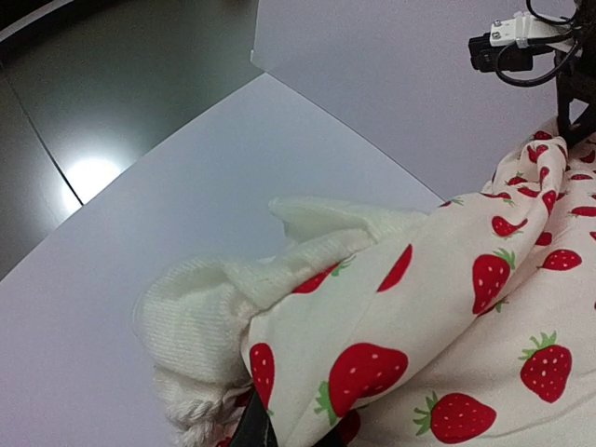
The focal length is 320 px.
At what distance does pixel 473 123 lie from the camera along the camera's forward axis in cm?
46.0

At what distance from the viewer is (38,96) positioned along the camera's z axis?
23.24 inches

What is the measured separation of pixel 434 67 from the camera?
0.44 meters

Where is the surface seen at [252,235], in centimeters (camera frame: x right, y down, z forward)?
(-5.9, 2.8, 51.1)

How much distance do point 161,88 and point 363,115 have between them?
1.491ft

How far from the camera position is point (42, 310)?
1.285 ft

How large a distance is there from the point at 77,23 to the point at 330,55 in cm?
86.1

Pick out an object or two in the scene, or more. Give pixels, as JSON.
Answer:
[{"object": "cloth", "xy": [419, 318]}]

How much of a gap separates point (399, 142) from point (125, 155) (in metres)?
0.54

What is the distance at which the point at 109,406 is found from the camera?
351 millimetres

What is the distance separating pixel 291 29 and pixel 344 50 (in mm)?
122

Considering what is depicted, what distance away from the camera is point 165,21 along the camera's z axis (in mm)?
780

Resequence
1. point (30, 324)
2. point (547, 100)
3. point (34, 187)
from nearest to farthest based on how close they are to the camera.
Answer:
point (547, 100), point (30, 324), point (34, 187)

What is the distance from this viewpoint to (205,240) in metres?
0.49

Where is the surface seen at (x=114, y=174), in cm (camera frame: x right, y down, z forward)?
(-32.7, -8.1, 52.8)

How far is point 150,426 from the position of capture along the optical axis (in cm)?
35.1

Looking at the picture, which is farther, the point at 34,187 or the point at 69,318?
the point at 34,187

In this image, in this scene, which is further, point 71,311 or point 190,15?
point 190,15
